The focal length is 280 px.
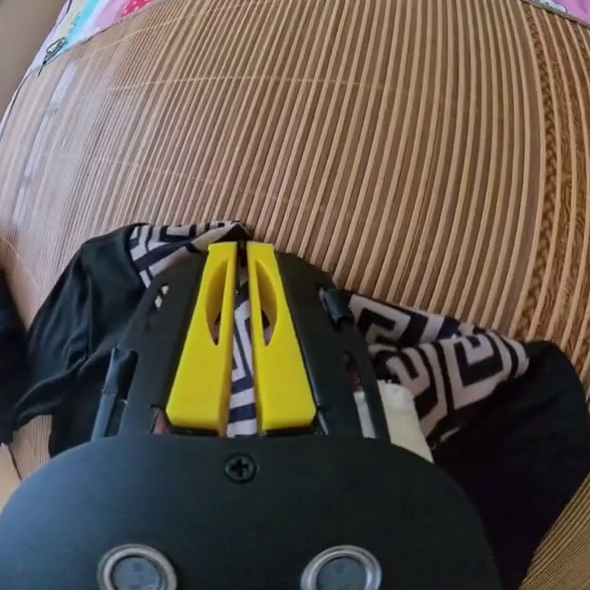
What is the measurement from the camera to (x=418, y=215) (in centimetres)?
12.3

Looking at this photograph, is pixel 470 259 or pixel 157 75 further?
pixel 157 75

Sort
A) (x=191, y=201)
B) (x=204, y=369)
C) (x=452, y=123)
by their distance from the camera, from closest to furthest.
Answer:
(x=204, y=369) < (x=452, y=123) < (x=191, y=201)

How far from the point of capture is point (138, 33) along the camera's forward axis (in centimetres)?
18.6

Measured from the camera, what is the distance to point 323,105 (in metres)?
0.133

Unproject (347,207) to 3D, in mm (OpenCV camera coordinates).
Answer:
(27, -42, 133)

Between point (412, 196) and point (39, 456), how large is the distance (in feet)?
1.518

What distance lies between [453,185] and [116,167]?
24.1 cm

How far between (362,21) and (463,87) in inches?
3.10

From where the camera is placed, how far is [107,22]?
0.706 ft

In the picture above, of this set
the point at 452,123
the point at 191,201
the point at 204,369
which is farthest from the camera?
the point at 191,201

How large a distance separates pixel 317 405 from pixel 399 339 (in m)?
0.061

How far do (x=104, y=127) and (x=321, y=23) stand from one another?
0.216 metres

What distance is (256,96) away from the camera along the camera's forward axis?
14.4 cm

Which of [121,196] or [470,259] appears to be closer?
[470,259]

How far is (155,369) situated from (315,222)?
0.102 meters

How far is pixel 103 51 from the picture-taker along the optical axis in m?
0.208

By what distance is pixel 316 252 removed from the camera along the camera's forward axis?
137 millimetres

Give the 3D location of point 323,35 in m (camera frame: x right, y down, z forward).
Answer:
(0.027, -0.164, 0.132)

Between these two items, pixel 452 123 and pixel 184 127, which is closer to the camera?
pixel 452 123

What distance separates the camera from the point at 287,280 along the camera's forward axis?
0.322 feet

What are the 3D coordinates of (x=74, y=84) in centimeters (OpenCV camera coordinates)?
(-29.1, -28.1, 22.6)

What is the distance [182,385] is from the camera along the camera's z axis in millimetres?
65
